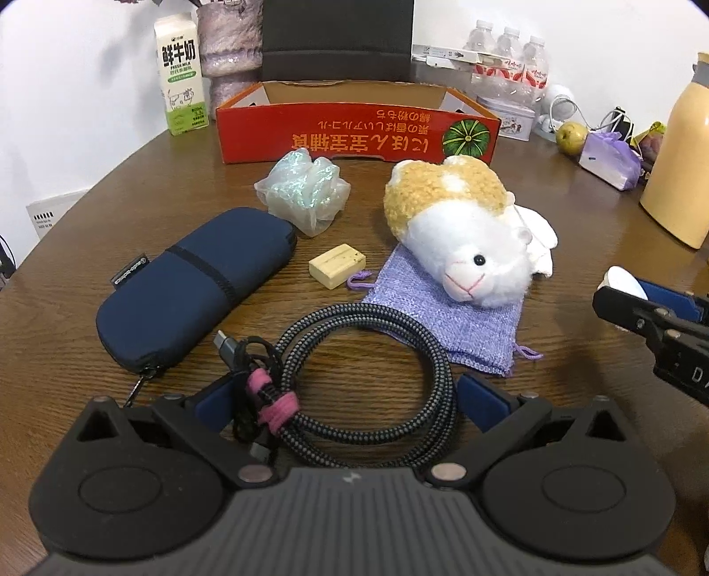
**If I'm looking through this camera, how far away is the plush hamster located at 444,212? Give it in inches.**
The depth is 7.1 inches.

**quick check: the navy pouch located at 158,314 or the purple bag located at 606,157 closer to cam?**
The navy pouch is closest.

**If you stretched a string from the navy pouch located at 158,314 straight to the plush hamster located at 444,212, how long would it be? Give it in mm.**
Roughly 167 millimeters.

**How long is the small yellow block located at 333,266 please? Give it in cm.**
That's around 3.4 centimeters.

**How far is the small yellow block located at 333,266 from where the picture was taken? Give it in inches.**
Approximately 8.0 inches.

